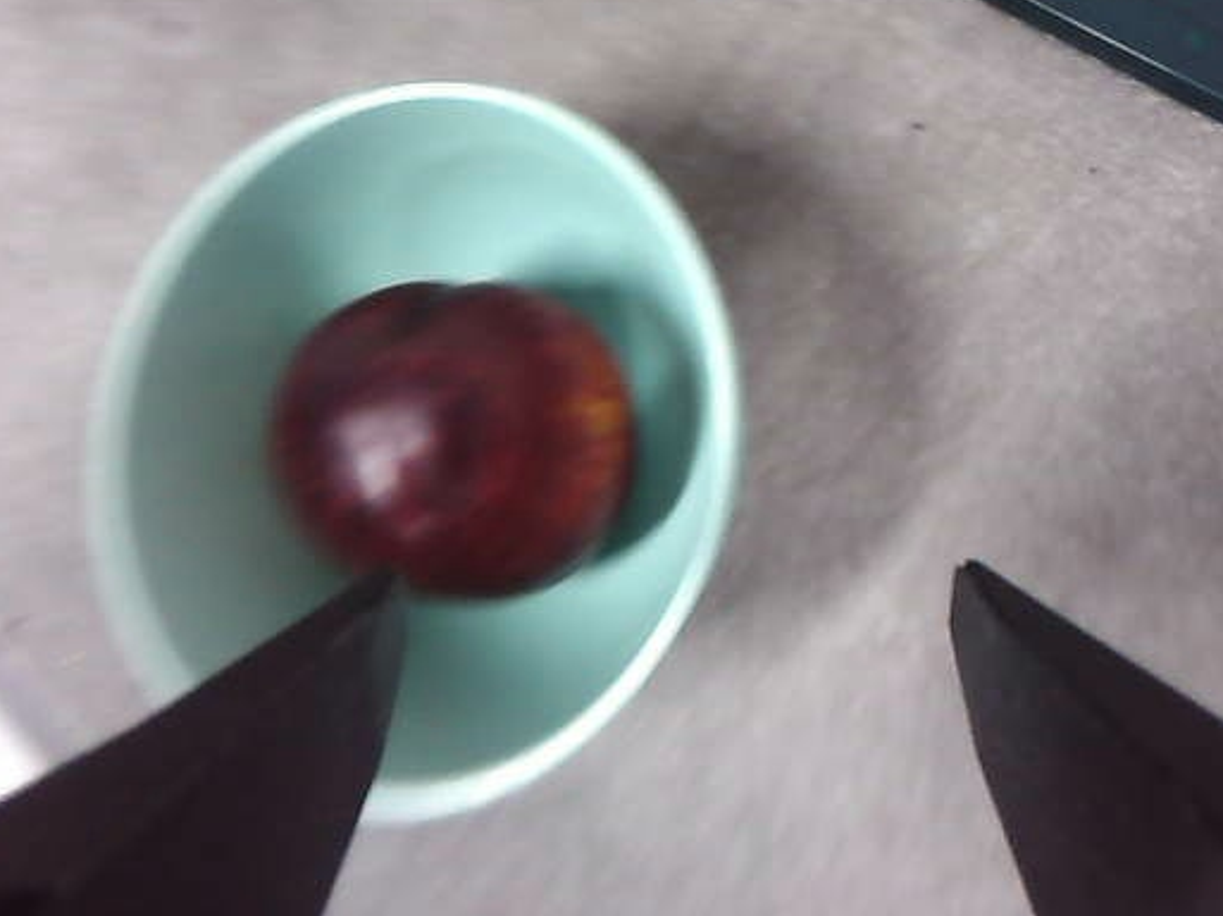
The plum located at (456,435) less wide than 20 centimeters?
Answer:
Yes
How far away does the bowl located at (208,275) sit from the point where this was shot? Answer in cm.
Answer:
19.4 centimeters
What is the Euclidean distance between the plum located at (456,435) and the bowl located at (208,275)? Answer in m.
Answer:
0.059 meters
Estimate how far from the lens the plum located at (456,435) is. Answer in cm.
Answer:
17.4 centimeters
